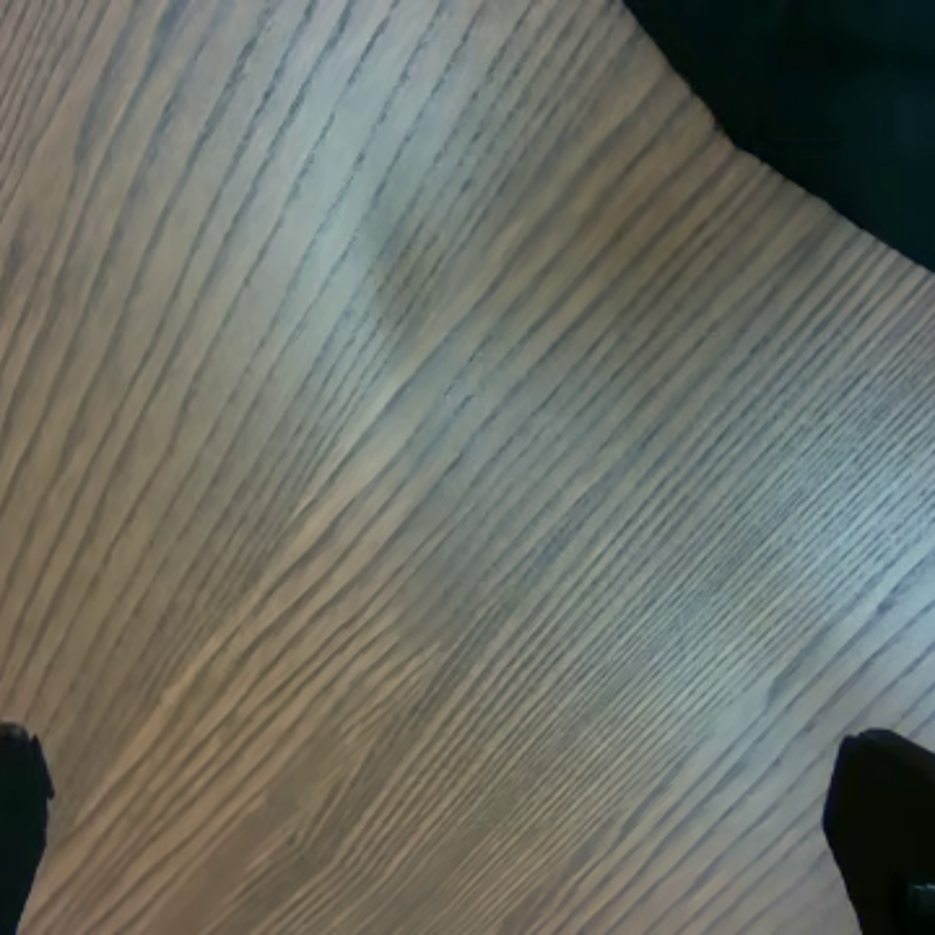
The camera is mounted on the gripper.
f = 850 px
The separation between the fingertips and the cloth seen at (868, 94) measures 21 centimeters.
